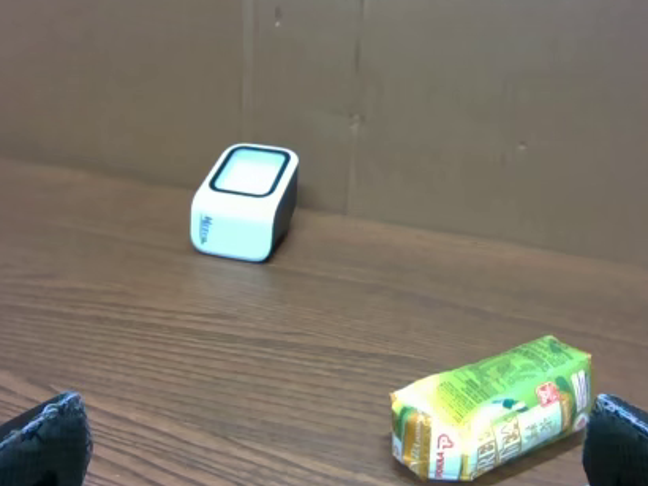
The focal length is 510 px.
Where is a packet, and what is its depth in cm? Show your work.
Position in the image: (490, 409)
Endpoints: (392, 447), (590, 380)
Apparent size = √((590 − 392)² + (447 − 380)²) = 209 px
Real size ≈ 13.2 cm
Depth = focal length × real size ÷ apparent size = 510 × 13.2 ÷ 209 = 32.2 cm
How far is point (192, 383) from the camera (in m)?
0.363
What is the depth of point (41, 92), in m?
0.739
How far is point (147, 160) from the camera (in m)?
0.728
